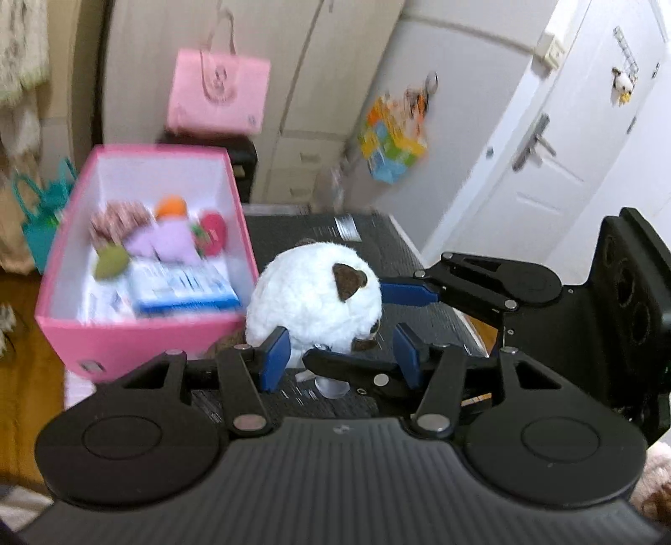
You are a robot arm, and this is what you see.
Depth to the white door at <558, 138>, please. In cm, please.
84.2 centimetres.

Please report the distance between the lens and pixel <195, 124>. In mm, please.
826 millimetres.

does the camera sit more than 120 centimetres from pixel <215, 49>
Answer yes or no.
No.

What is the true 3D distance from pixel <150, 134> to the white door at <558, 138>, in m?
1.434 metres.

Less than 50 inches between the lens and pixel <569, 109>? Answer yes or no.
Yes.

